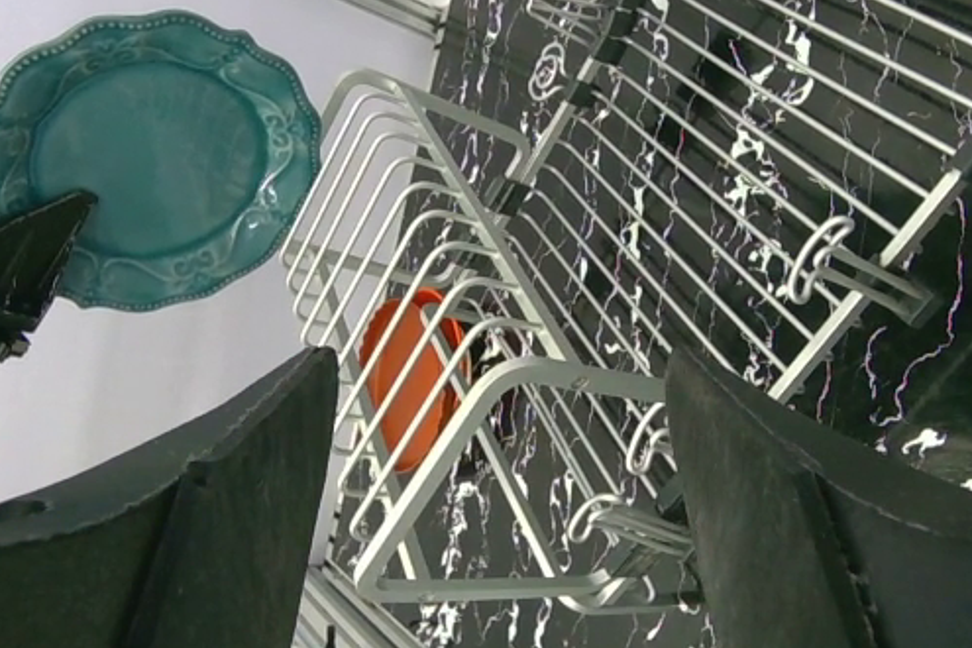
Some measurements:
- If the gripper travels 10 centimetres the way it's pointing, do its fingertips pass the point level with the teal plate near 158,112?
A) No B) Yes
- A
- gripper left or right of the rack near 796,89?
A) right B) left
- B
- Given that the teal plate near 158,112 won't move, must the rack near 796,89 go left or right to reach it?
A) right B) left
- B
